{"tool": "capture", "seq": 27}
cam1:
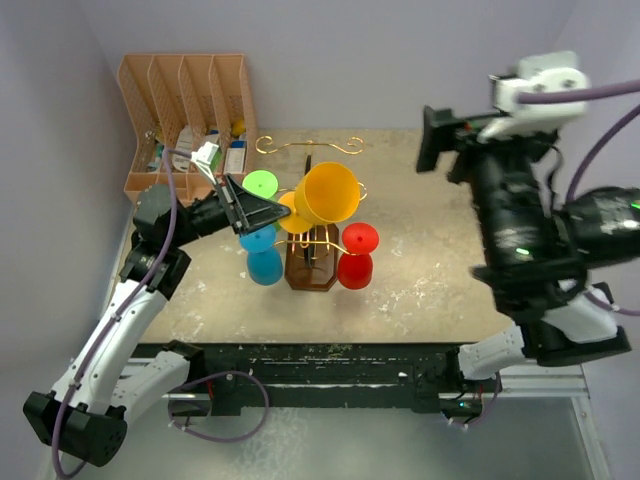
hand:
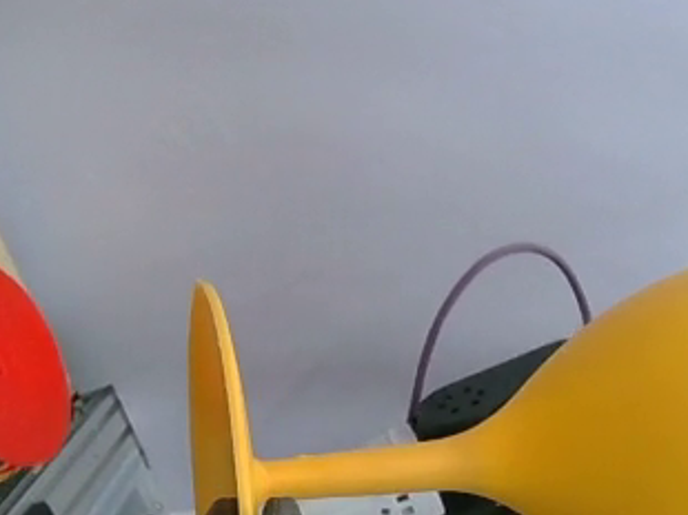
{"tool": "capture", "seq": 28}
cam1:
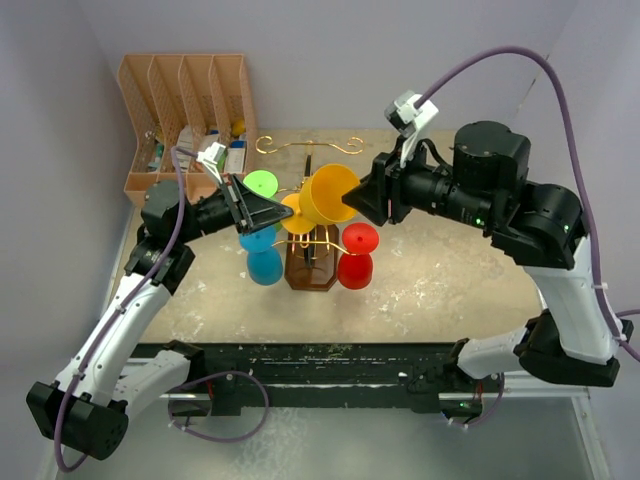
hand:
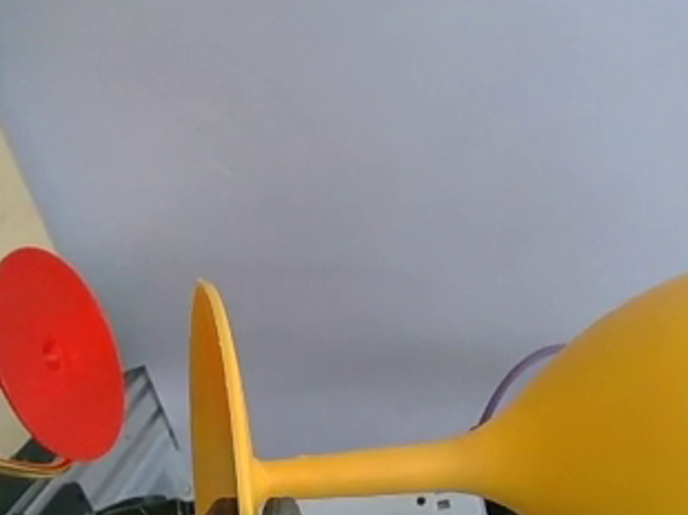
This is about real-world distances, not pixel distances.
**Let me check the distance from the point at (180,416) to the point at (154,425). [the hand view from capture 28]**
Roughly 0.035 m.

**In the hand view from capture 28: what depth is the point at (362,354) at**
Roughly 0.847 m.

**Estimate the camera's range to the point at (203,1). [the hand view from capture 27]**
Roughly 0.768 m.

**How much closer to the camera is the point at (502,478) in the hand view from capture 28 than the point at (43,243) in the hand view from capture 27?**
0.674 m.

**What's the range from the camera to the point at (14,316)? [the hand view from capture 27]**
Roughly 0.308 m.

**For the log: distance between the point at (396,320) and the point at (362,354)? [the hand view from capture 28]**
Roughly 0.049 m.

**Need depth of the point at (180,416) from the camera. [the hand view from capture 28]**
Roughly 0.906 m.

